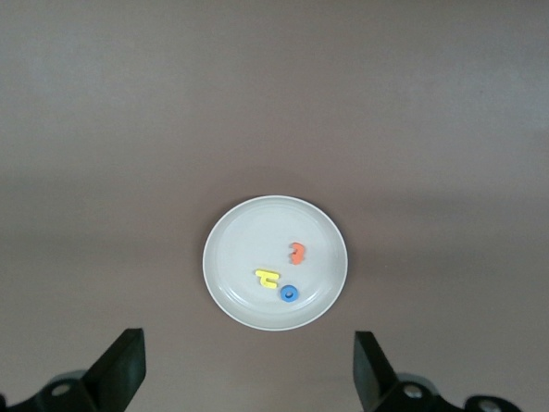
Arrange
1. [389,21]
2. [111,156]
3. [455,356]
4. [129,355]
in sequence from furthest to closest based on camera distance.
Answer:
[455,356] > [111,156] > [389,21] > [129,355]

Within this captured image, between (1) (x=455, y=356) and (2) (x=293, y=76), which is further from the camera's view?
(1) (x=455, y=356)

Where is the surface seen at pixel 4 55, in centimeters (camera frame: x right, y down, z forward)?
(-34.4, -19.2, 45.5)

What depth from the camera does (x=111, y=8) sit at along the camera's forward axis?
0.443m

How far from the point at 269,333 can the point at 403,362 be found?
0.212 meters

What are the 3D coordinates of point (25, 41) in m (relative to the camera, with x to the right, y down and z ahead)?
(-0.314, -0.208, 0.451)

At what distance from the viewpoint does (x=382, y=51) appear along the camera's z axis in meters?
0.454

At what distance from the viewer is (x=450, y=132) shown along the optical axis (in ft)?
1.559

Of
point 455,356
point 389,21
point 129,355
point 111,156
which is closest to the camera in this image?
point 129,355

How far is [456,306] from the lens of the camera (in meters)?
0.528

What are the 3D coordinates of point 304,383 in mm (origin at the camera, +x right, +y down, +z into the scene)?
(47, 279, 557)

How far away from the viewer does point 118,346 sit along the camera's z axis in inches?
5.14

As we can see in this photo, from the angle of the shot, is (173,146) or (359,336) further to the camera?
(173,146)

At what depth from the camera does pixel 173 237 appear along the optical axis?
1.663 ft

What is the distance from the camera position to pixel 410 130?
0.475m

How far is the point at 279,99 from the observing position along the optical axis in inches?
18.37

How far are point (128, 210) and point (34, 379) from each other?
32.3cm

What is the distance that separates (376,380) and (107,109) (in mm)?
472

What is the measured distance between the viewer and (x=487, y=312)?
53.0 centimetres

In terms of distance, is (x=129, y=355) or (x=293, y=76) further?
(x=293, y=76)

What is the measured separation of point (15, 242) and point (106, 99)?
247 mm

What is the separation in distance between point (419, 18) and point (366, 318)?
41.6 centimetres

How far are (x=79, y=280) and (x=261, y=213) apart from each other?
0.943ft
